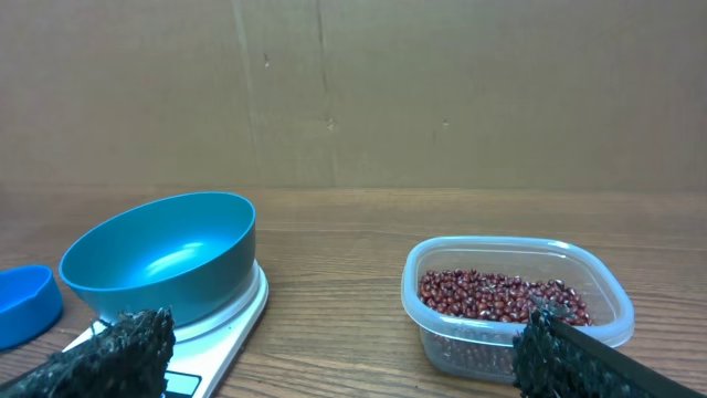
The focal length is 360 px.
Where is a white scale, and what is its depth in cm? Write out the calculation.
Position in the image: (210, 337)
Opposite edges: (196, 320), (240, 348)
Apparent size = √((240 - 196)² + (348 - 320)²) = 52 px
True size ≈ 4.5 cm
Distance from the camera = focal length × true size / apparent size = 360 × 4.5 / 52 = 31.2 cm
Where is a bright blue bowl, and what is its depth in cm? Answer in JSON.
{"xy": [166, 258], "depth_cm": 39.4}
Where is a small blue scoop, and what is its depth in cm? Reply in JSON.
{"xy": [25, 325], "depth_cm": 35.0}
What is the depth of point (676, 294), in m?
0.347
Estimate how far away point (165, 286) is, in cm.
26.8
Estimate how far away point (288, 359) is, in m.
0.315
